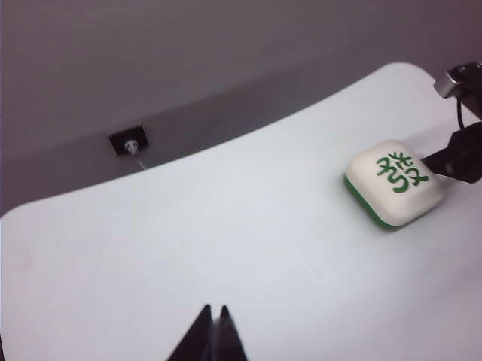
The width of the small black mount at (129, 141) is 8.6 cm.
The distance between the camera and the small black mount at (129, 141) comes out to 90.5 cm.
